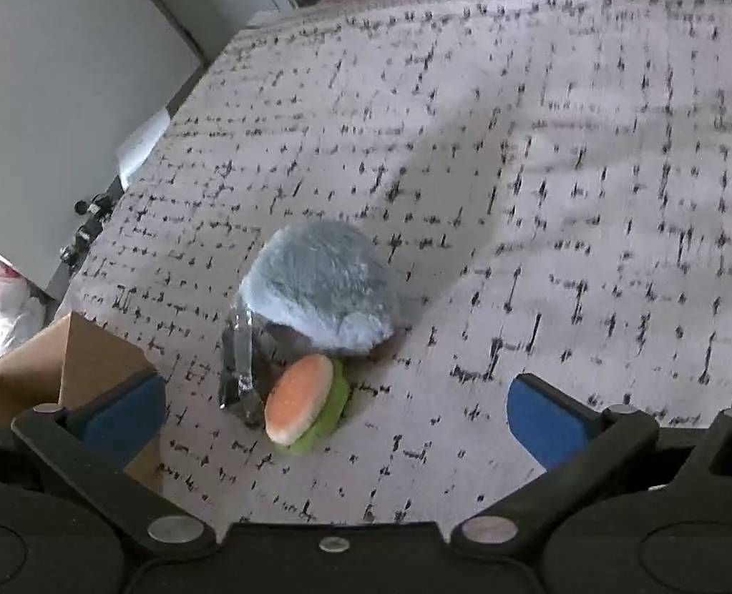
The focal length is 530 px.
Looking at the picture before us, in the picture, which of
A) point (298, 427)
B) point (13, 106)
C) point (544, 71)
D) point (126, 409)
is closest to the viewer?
point (126, 409)

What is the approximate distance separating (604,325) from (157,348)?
353 millimetres

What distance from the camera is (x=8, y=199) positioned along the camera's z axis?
3.953ft

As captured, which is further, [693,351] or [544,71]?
[544,71]

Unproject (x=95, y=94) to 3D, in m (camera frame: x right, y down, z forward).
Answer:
(-0.796, -0.587, 1.346)

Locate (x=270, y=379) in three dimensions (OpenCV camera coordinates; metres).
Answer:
(-0.058, 0.051, 0.321)

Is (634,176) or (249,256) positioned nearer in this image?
(634,176)

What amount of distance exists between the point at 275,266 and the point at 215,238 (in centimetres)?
19.6

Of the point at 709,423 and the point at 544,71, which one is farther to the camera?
the point at 544,71

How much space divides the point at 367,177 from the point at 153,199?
0.874 feet

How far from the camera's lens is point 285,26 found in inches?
23.78

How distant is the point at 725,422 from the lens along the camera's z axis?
2.97 inches

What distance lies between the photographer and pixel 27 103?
3.869 feet

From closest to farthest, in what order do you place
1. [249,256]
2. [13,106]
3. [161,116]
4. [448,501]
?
1. [448,501]
2. [249,256]
3. [13,106]
4. [161,116]

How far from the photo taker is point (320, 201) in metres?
0.43

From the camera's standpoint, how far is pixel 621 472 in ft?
0.24

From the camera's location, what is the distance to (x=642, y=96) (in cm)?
32.9

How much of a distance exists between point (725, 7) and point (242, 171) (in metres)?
0.47

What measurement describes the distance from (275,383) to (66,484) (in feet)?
0.86

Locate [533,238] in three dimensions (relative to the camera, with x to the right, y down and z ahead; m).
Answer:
(0.103, -0.034, 0.314)

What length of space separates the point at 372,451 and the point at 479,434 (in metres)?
0.06

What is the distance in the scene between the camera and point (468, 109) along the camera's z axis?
1.333 ft

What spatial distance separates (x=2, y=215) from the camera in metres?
1.20
